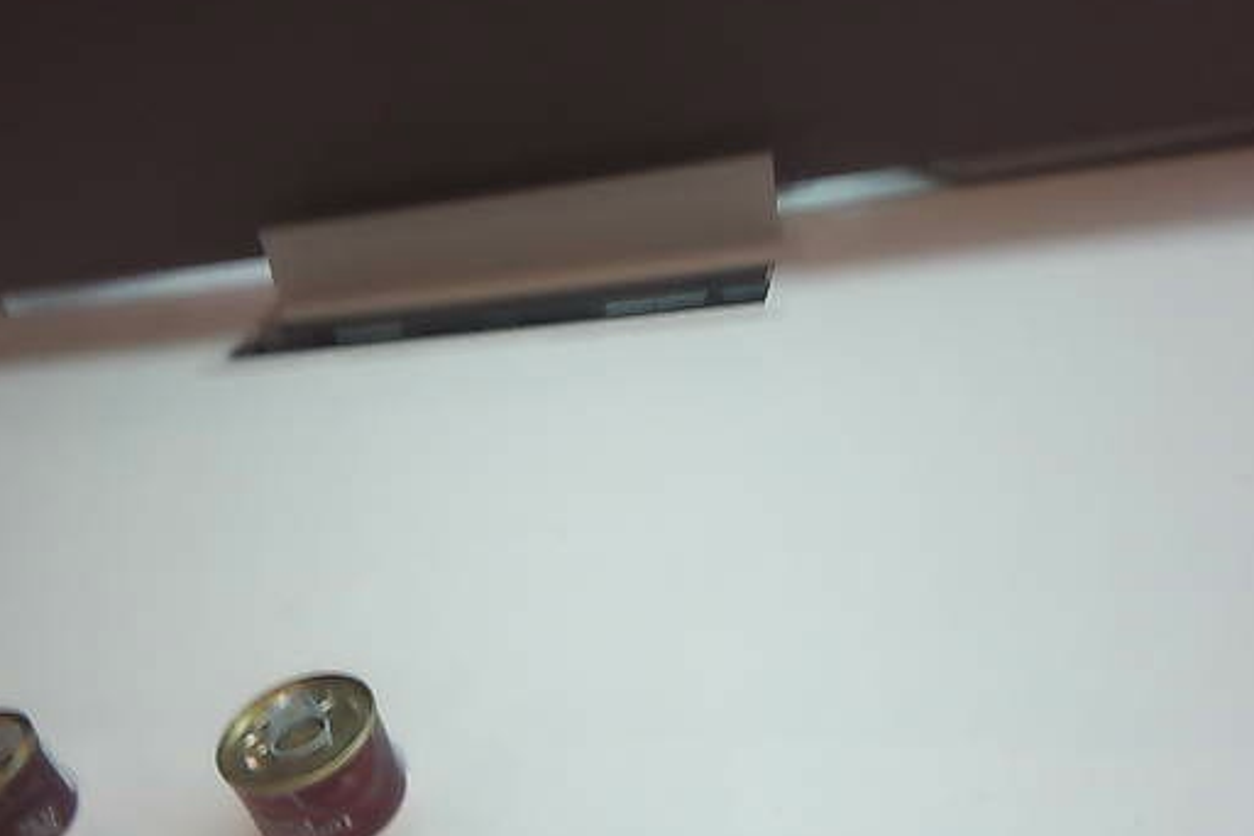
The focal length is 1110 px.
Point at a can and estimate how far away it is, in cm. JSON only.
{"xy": [309, 761], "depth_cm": 35.8}
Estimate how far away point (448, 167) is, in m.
0.76
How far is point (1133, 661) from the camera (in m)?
0.36
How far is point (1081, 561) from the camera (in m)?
0.40
